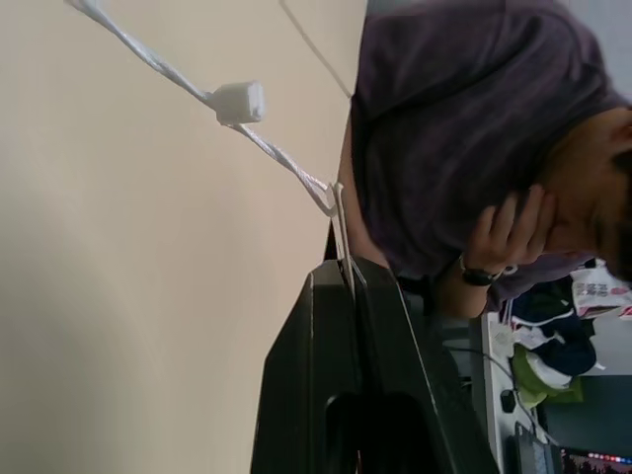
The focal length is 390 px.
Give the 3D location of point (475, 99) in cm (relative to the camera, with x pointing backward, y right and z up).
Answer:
(-54.6, 23.2, 19.4)

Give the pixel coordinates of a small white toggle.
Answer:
(238, 103)

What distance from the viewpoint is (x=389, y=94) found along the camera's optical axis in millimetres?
589

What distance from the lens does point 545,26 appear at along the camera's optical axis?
1.666 ft

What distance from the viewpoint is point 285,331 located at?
0.223 ft

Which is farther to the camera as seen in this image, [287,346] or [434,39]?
[434,39]

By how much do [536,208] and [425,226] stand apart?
21.1cm

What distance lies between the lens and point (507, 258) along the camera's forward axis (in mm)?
505

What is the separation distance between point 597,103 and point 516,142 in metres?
0.107

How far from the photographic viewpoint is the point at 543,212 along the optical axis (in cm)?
48.2

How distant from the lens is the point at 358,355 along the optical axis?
0.064m

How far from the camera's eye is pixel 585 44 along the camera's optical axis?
0.517 m

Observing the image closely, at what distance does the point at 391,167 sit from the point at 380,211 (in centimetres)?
8.9

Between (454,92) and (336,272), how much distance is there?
552mm

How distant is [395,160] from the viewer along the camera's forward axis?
0.625 metres

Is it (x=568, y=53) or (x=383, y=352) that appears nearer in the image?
(x=383, y=352)

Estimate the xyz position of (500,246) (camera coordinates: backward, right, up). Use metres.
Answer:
(-0.504, 0.246, -0.013)

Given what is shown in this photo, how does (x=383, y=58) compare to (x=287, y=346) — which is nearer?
(x=287, y=346)
